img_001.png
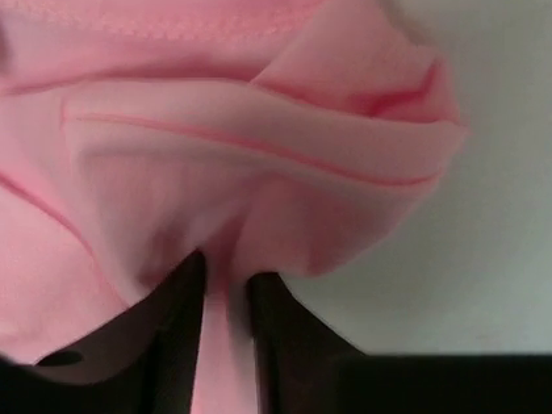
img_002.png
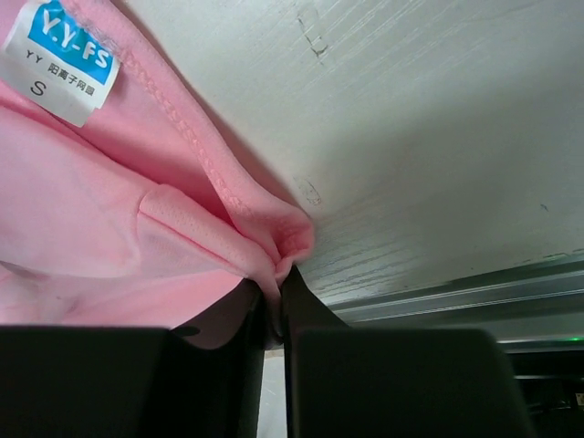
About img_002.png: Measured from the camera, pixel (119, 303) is 0.191 m away.
